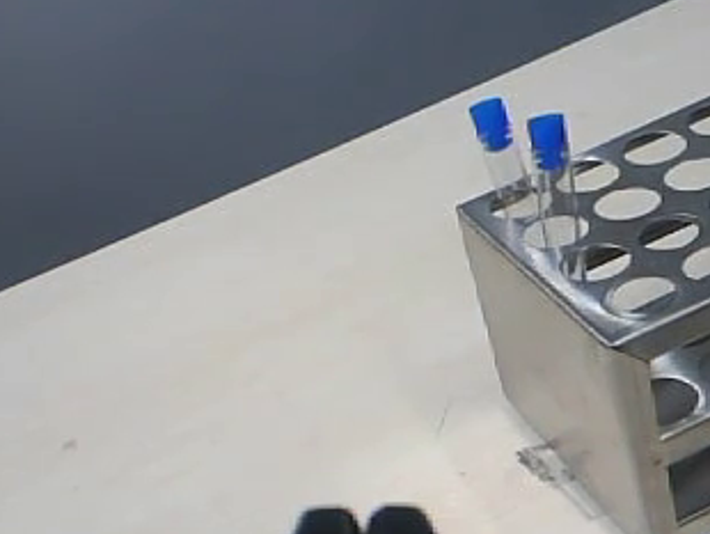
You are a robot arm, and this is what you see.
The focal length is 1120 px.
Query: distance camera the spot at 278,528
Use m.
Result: 0.408
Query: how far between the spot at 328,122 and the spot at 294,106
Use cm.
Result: 3.0
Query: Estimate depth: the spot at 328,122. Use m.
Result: 0.847
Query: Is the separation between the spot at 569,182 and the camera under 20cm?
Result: No
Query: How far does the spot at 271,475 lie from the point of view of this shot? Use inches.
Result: 17.1
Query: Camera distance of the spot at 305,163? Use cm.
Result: 69.1
